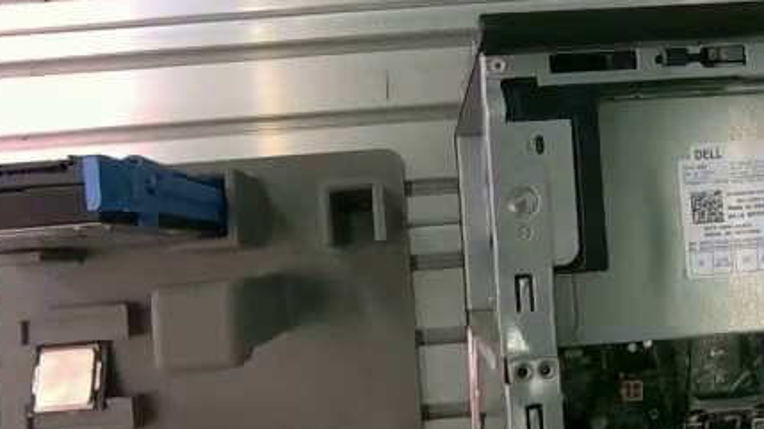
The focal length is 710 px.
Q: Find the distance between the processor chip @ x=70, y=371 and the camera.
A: About 35.6 centimetres from the camera.
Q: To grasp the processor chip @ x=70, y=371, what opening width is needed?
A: That'd be about 3.4 centimetres.
